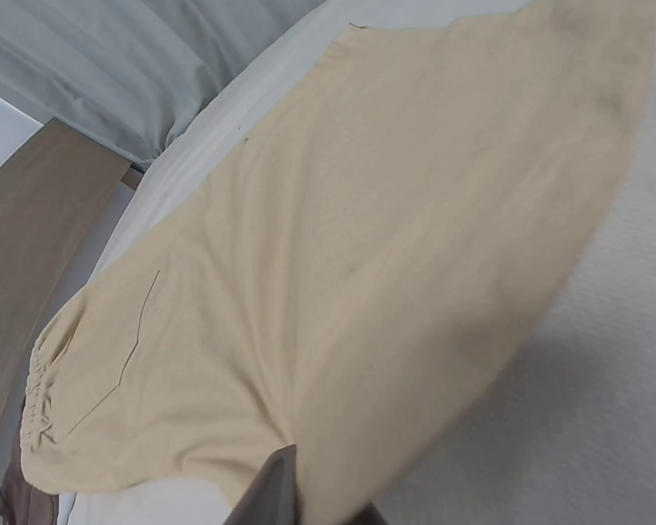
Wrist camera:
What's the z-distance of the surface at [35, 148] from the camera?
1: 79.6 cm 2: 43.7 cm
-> 1
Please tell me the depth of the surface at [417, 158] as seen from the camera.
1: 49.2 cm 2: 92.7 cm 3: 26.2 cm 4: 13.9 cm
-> 4
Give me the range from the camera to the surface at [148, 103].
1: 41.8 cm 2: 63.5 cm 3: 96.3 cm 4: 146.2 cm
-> 3
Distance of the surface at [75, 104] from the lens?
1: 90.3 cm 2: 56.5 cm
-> 1
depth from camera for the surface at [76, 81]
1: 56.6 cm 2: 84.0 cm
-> 2
